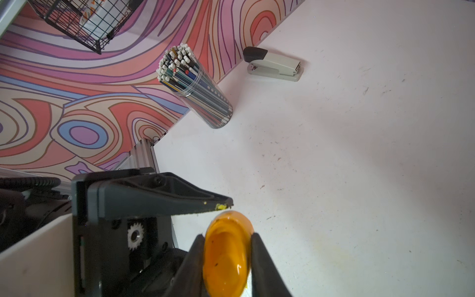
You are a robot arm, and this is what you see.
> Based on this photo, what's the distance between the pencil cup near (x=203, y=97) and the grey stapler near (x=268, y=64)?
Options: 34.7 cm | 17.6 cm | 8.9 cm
17.6 cm
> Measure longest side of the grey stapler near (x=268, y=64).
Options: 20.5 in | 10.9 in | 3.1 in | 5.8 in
5.8 in
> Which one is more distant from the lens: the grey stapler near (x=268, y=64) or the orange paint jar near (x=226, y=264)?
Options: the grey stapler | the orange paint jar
the grey stapler
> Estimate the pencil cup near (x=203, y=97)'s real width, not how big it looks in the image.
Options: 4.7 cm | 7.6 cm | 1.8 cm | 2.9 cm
7.6 cm
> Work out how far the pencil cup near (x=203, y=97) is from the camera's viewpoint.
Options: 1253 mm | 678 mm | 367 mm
367 mm
